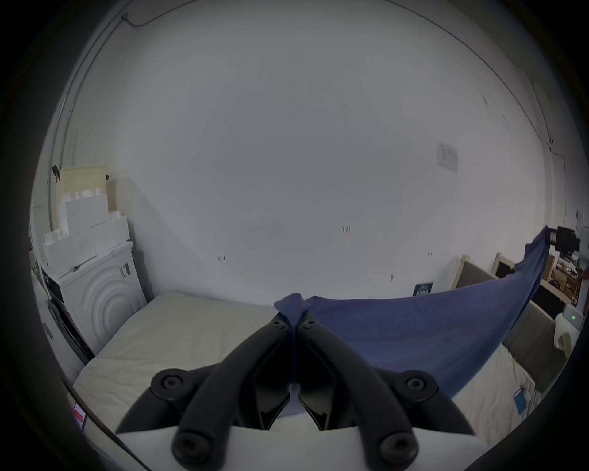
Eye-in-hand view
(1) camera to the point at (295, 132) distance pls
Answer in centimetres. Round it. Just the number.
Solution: 72
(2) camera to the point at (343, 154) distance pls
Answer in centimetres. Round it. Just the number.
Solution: 75
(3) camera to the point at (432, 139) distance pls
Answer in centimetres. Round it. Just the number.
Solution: 70
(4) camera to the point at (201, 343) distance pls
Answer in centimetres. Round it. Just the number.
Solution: 58
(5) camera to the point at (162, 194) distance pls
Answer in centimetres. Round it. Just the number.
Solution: 79
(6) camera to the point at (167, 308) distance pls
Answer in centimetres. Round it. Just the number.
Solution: 74
